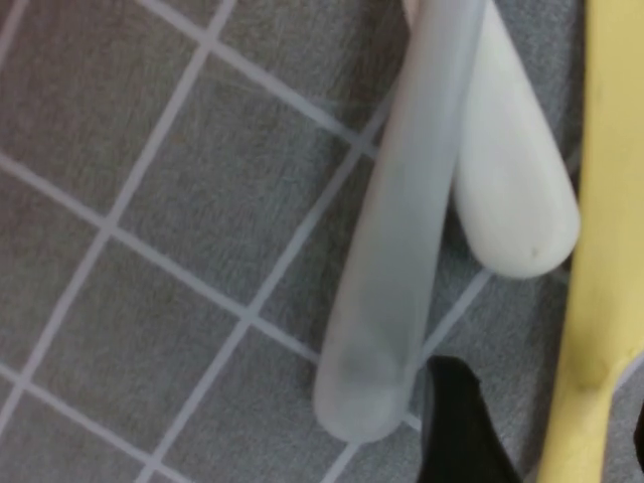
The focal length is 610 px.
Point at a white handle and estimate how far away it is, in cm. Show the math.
Pixel: (513, 201)
Edge pixels: (459, 156), (548, 125)
Apparent size = √((548 − 459)² + (156 − 125)²) = 94 px
Physical size ≈ 2.1 cm
Distance from the camera = focal length × physical size / apparent size = 610 × 2.1 / 94 = 13.6 cm
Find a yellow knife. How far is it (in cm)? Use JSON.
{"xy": [599, 253], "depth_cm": 14.7}
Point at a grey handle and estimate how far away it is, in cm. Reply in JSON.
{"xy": [403, 253], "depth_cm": 14.2}
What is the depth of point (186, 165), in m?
0.16
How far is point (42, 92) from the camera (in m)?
0.16
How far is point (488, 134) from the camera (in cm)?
13.6
